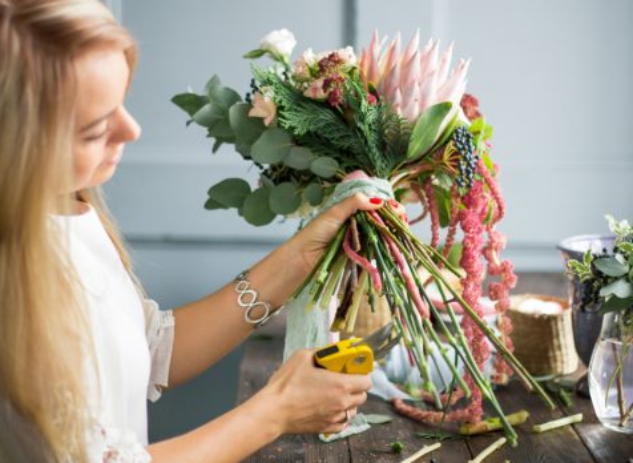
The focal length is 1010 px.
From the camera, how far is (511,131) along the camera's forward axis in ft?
8.04

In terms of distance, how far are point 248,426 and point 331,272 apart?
29 cm

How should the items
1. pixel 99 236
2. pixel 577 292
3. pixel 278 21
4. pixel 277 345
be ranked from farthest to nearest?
pixel 278 21, pixel 277 345, pixel 577 292, pixel 99 236

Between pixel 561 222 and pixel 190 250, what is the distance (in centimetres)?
92

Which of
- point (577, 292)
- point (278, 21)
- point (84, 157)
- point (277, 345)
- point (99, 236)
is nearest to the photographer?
point (84, 157)

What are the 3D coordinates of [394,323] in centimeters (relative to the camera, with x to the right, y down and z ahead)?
(10, 12, 133)

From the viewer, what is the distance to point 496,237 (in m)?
1.43

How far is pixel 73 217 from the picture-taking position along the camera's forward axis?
1.24 m

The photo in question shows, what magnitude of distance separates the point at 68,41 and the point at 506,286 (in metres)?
0.72

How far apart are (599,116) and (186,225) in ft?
3.41

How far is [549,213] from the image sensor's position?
248cm

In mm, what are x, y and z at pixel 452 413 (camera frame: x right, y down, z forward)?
(194, 258, 1442)

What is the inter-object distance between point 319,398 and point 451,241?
337 millimetres

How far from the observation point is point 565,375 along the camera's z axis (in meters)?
1.66

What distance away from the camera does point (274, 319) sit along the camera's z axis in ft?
6.87

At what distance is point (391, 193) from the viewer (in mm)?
1354

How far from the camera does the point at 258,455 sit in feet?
4.42

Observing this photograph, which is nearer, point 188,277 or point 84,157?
point 84,157

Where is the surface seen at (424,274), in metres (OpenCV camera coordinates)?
(0.17, 0.07, 1.54)

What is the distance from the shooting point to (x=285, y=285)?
1445 millimetres

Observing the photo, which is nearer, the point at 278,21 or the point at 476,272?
the point at 476,272

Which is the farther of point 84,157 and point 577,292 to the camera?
point 577,292

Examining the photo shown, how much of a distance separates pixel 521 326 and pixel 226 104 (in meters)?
0.63
